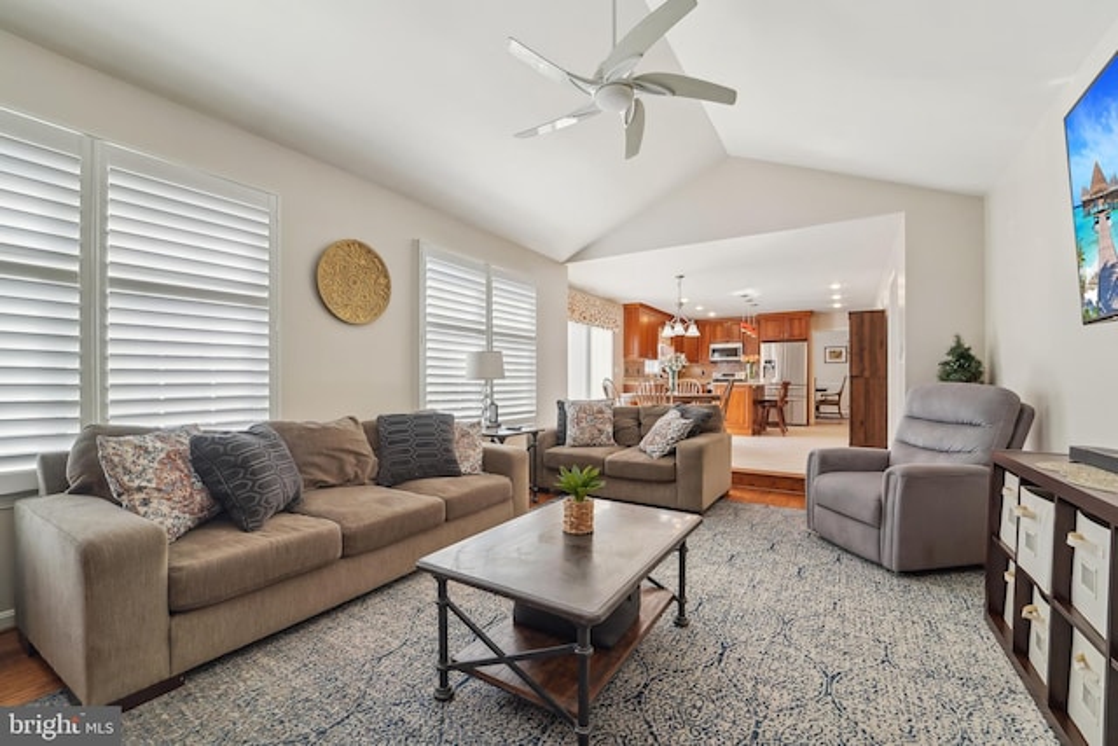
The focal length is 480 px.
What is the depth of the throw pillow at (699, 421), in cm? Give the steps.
Endpoints: (675, 409), (716, 409)
Physical size ≈ 36.3 cm
Size in the image = 716 - 675 = 41 px
Depth = focal length * physical size / size in the image = 480 * 36.3 / 41 = 425.0 cm
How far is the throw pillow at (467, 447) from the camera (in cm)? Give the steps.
Endpoints: (469, 421), (469, 474)
Physical size ≈ 37.2 cm
Size in the image = 474 - 421 = 53 px
Depth = focal length * physical size / size in the image = 480 * 37.2 / 53 = 336.9 cm
